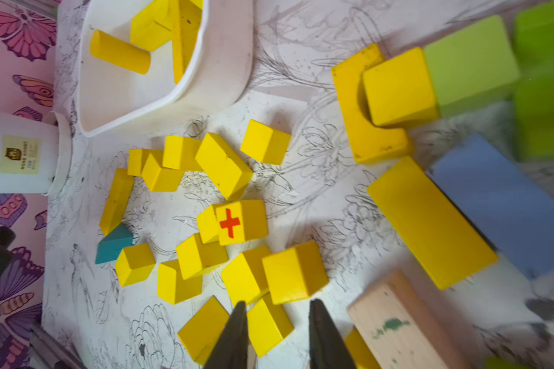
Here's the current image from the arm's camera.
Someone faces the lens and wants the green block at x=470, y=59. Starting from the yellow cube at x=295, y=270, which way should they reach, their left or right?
left
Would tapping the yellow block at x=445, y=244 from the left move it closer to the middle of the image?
no
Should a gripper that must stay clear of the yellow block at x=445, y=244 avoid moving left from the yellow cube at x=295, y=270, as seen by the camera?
no
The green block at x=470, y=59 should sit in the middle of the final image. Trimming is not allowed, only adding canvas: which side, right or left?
right
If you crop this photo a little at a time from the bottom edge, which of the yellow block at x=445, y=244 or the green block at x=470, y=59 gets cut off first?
the yellow block
